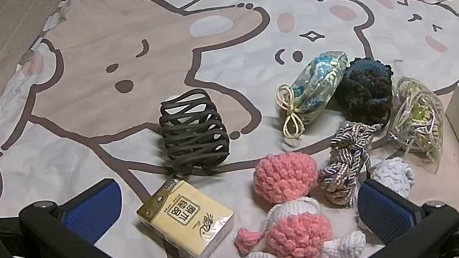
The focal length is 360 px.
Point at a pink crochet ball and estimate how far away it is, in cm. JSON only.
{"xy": [285, 175], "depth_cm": 31.7}
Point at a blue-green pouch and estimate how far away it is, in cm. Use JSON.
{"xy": [315, 91], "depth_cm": 37.1}
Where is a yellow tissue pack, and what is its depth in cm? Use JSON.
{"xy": [185, 217], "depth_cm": 30.5}
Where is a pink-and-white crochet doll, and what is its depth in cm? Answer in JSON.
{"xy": [298, 239], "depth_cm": 27.0}
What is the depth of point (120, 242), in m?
0.305
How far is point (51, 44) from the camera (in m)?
0.479
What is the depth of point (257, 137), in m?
0.400
